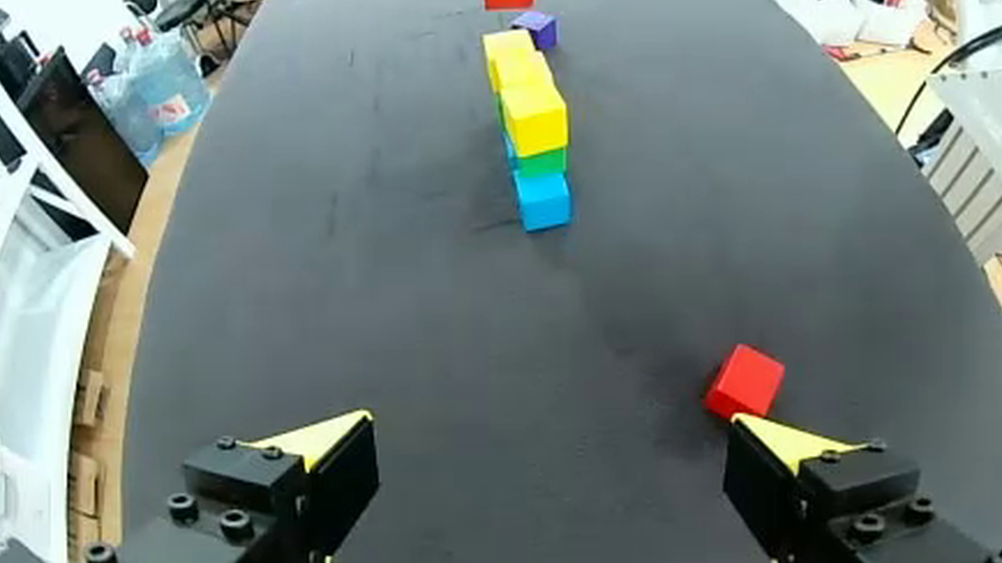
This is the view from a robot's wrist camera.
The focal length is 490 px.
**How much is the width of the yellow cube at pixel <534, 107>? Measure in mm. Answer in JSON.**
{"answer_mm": 34}

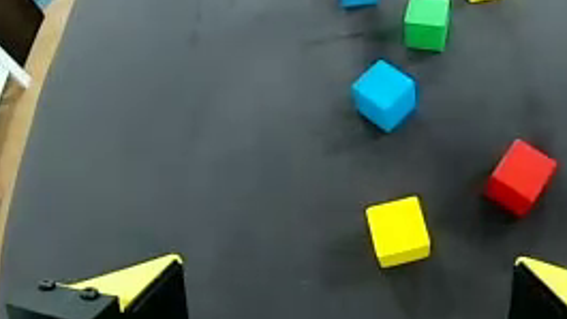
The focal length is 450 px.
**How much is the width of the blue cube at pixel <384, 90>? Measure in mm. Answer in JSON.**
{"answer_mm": 38}

